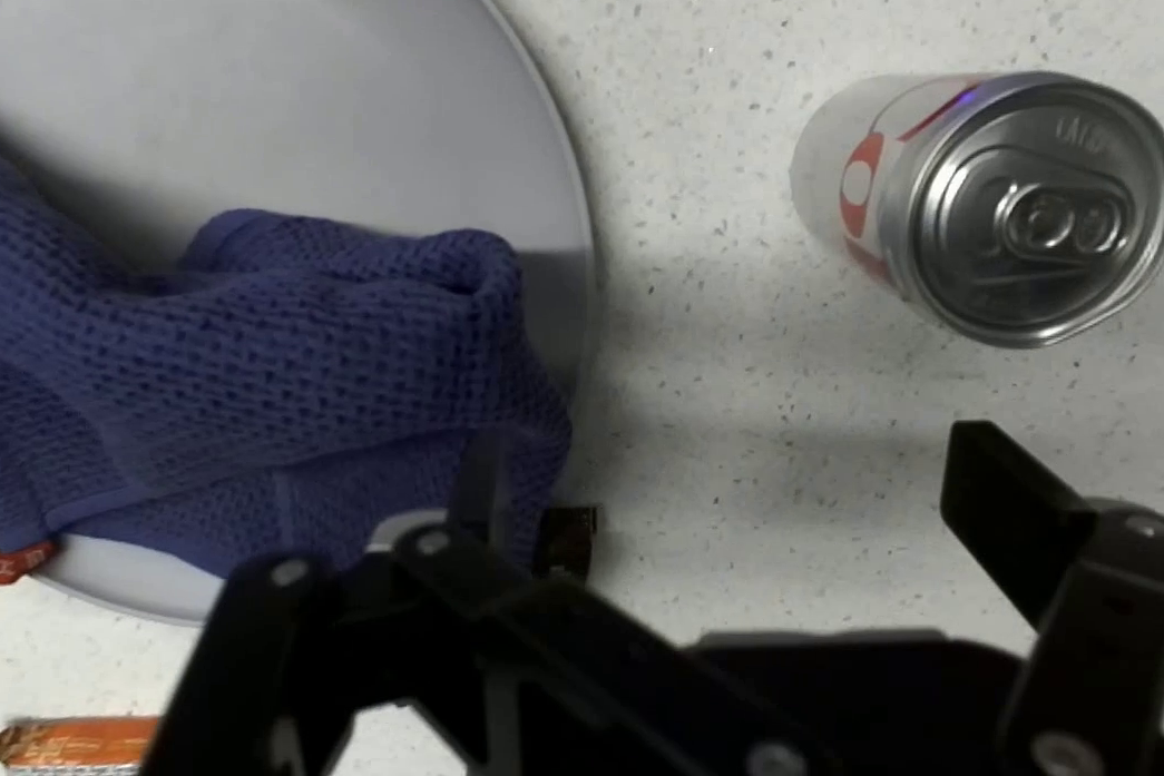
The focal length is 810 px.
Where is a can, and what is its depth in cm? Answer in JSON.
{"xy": [985, 182], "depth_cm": 15.8}
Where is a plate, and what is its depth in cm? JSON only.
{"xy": [188, 95], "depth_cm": 25.4}
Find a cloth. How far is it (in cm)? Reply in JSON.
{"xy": [227, 406], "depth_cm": 18.8}
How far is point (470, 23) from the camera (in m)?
0.239
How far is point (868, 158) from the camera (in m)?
0.188
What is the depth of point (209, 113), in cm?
25.6
